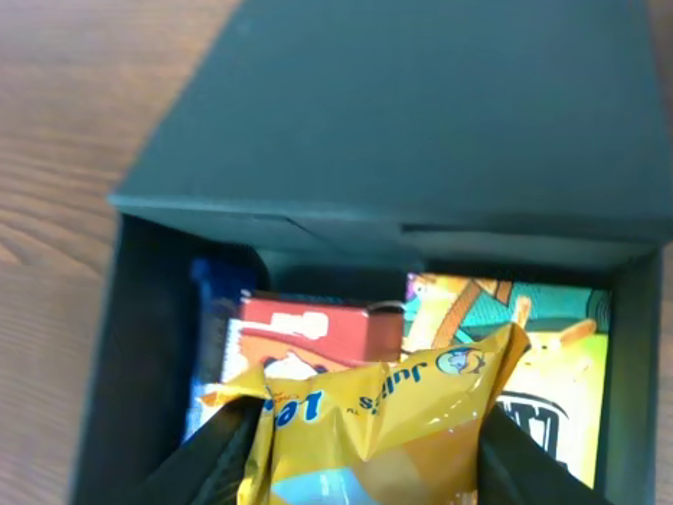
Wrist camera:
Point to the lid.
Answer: x=428, y=110
